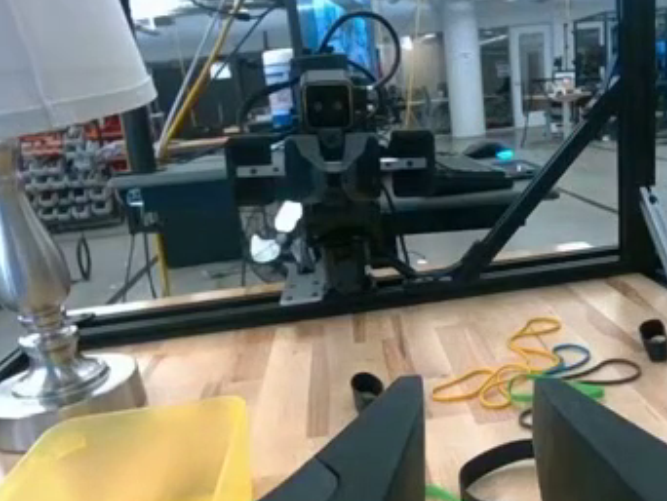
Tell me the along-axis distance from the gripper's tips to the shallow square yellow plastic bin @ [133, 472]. 21.5cm
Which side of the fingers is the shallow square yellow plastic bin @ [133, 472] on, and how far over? left: 18.2cm
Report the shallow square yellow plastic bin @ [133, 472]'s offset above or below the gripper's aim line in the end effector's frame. down: 17.0cm
